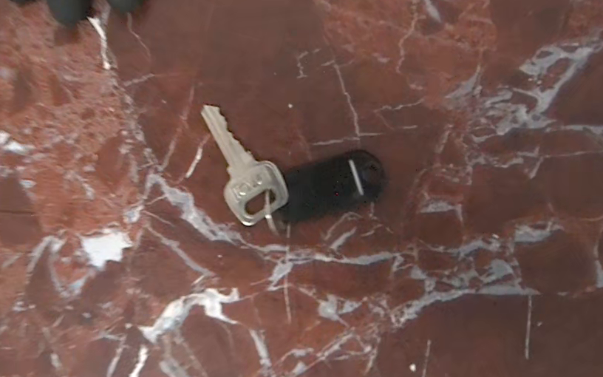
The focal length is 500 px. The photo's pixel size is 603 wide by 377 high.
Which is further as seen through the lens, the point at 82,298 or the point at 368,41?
the point at 368,41

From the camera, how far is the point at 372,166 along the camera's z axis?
0.731ft

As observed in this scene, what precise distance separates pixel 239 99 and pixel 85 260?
0.095 meters

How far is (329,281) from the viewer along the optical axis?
218 mm

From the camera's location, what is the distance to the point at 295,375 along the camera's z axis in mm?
212

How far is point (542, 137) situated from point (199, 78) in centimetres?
14.7

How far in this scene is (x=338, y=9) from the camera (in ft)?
0.761

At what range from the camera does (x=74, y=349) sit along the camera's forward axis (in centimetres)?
20.5

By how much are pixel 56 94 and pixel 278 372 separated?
151mm

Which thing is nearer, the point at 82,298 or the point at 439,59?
the point at 82,298

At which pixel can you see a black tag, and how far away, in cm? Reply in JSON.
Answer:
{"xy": [329, 182], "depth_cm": 22.0}

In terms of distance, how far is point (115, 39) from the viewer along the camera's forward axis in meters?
0.222

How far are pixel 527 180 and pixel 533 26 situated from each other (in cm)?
6.4

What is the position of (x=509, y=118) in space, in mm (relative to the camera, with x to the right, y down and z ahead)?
(84, -29, 232)

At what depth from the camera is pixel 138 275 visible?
8.29 inches

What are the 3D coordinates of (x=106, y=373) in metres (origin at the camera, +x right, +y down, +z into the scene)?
(-0.082, 0.072, 0.205)

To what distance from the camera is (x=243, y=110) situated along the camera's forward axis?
223 mm
